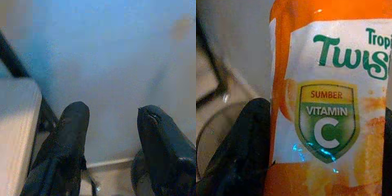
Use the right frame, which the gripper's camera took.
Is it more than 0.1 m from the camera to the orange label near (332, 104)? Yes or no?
No.

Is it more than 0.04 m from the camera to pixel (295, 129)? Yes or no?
Yes.

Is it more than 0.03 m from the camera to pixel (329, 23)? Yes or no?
Yes.

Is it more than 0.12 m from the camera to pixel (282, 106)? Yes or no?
No.

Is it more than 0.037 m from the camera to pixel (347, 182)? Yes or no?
Yes.

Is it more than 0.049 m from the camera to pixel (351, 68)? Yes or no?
Yes.

